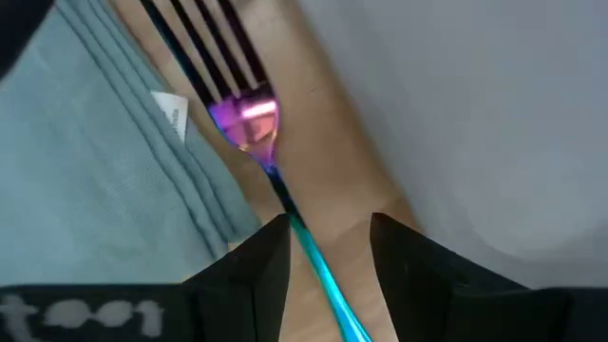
Tell me the distance from the camera to the teal napkin at (104,180). Tell me briefly.
Answer: Roughly 4.5 inches.
Tell me the distance from the camera to the fork at (249,123). Tell me briefly.
Answer: Roughly 4.3 inches.
Tell me the distance from the camera to the point at (182,39). Tell me briefly.
Answer: Roughly 4.1 inches.
Tell me the distance from the camera to the point at (237,66). Tell me briefly.
Answer: Roughly 4.2 inches.
